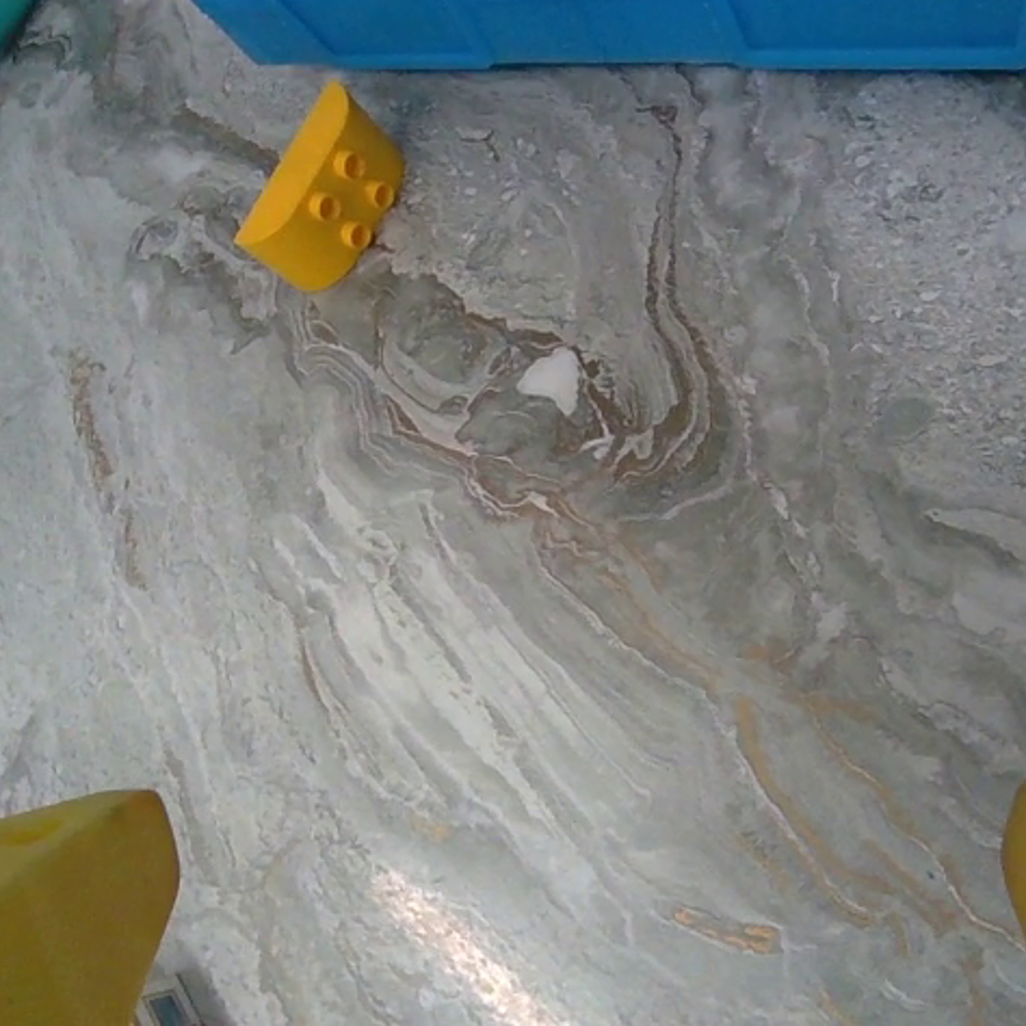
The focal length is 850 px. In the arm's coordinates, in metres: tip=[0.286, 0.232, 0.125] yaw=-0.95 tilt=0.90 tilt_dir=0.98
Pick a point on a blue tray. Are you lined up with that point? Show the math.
Blue tray: at (360, 29)
Going straight down, the gripper lands at: (788, 832)
Error right in the picture ≈ -0.101 m
Error up in the picture ≈ 0.243 m
Picture right, in the arm's axes = (cos(yaw), sin(yaw)) = (cos(-0.95), sin(-0.95)) = (0.582, -0.813)
Picture up, in the arm's axes = (-sin(yaw), cos(yaw)) = (0.813, 0.582)
Move = error right × picture right + error up × picture up = -0.101 × (0.582, -0.813) + 0.243 × (0.813, 0.582) = (0.139, 0.224) m
Goal = tip + move = (0.286, 0.232) + (0.139, 0.224) = (0.425, 0.456) m
Length of the move = √(0.139² + 0.224²) = 0.264 m
Lined up (within 0.02 m)? 0.264 ≥ 0.02, so no
